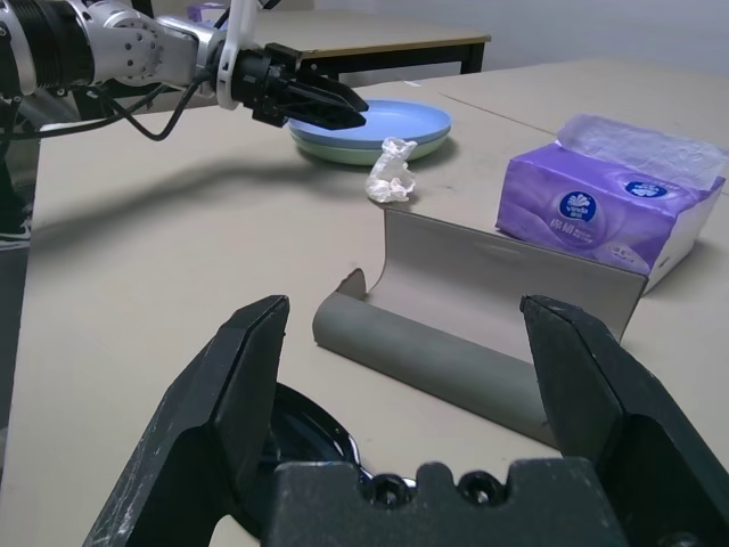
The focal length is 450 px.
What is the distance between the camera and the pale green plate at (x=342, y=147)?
46.1cm
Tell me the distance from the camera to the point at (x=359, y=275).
28.0cm
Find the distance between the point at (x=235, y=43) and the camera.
38.1cm
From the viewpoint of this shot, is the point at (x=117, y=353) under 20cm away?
Nope
